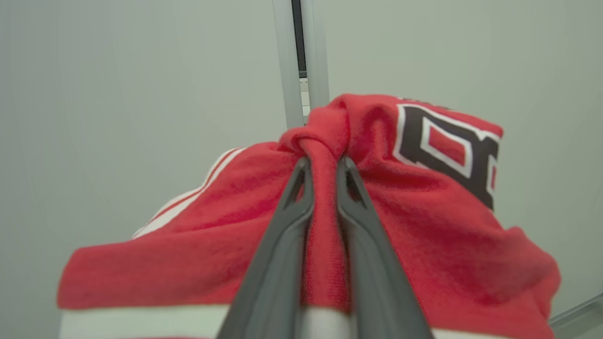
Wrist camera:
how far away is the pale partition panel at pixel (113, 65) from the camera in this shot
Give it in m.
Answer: About 0.429m
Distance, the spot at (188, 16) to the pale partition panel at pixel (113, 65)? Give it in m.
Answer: About 0.134m
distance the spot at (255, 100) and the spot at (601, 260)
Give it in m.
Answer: About 1.082m
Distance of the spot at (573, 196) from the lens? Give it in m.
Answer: About 0.709m
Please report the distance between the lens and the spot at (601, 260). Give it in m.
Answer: About 0.792m
